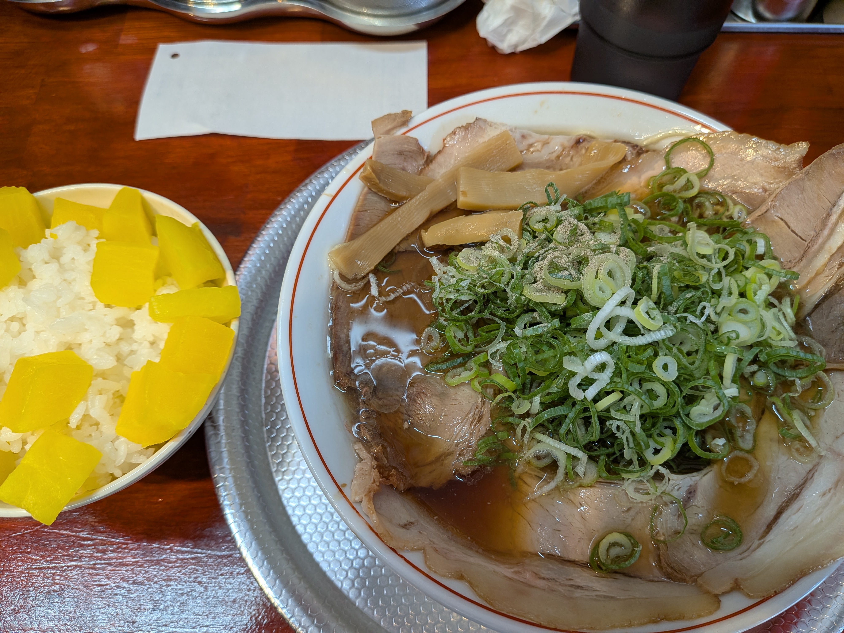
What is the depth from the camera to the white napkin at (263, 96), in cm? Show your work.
Edges: (143, 90), (427, 90)
True size across the line of sight ≈ 16.7 cm
Size in the image = 427 − 143 = 284 px
Focal length ≈ 580 px
Distance from the camera = focal length × true size / size in the image = 580 × 16.7 / 284 = 34.1 cm
